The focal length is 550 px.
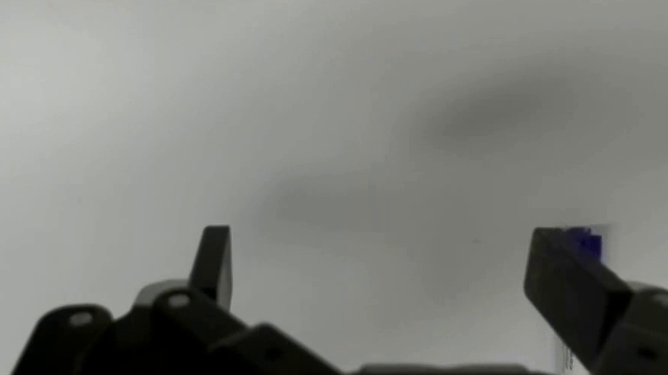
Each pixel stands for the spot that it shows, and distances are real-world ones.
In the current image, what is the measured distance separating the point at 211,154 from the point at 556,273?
0.167 meters

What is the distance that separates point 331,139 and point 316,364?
177 millimetres

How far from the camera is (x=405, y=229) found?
0.275 meters

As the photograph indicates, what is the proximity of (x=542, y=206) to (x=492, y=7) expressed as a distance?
0.094 meters

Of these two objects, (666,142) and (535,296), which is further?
(666,142)

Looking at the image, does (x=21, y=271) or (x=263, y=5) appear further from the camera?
(x=21, y=271)

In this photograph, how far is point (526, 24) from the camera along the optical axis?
0.783 ft

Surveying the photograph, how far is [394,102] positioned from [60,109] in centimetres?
16.1

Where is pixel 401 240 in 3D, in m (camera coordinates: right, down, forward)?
(0.033, 0.026, 0.277)

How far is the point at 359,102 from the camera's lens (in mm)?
253

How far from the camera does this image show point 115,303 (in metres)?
0.299

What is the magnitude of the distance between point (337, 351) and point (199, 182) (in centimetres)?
11.9

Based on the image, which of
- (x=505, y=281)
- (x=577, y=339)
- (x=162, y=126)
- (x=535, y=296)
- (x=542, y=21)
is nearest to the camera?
(x=577, y=339)

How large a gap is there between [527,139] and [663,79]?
5.7 centimetres

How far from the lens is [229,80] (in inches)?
9.90

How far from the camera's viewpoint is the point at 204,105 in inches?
10.08

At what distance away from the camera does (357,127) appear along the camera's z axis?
257 millimetres

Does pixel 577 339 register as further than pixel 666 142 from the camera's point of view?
No

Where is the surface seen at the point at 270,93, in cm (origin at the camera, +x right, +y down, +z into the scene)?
(-2.9, -4.4, 25.3)

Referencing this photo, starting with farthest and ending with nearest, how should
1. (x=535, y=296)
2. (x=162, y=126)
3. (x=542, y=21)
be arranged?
(x=162, y=126)
(x=542, y=21)
(x=535, y=296)

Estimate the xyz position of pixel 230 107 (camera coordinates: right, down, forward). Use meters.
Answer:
(-0.049, -0.038, 0.256)

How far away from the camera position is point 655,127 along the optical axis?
25.3 cm

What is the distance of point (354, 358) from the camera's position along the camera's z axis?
0.996ft
